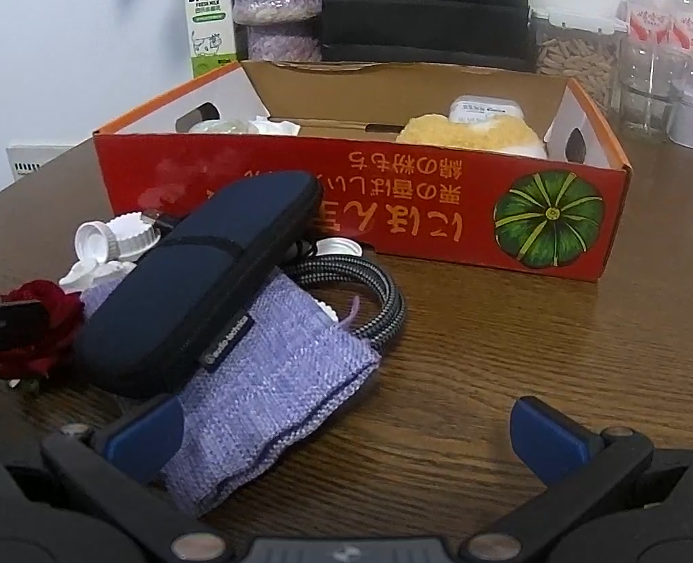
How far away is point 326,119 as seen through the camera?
485mm

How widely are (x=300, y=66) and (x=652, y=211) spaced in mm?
345

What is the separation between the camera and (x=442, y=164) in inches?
9.67

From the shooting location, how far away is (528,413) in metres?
0.121

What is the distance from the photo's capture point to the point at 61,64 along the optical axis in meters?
0.900

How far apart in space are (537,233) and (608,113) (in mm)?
383

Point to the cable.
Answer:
(369, 300)

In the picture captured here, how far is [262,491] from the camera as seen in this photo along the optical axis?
0.554ft

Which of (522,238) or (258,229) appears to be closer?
(258,229)

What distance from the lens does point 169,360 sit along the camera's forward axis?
0.567 ft

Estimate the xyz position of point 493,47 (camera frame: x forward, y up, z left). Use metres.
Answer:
(0.521, 0.270, -0.170)

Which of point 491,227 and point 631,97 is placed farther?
point 631,97

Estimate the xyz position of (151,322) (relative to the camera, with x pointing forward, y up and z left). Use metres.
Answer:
(0.182, -0.016, 0.074)

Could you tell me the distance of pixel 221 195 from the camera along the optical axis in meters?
0.250

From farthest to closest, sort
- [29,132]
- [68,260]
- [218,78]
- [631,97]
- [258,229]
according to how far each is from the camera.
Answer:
[29,132], [631,97], [218,78], [68,260], [258,229]

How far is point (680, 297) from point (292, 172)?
232 millimetres

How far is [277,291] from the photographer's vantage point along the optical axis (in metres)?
0.215

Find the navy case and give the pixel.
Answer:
(206, 278)

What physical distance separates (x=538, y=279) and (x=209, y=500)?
204 millimetres
